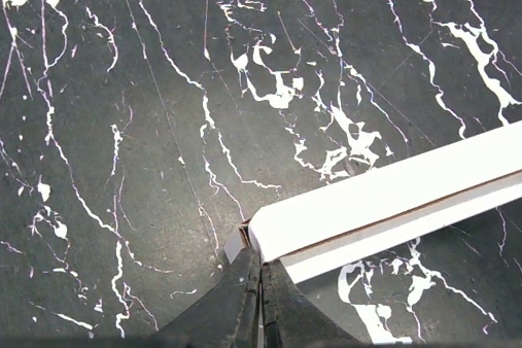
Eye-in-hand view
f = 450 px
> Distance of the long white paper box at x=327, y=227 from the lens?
0.142 m
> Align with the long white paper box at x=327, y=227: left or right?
right
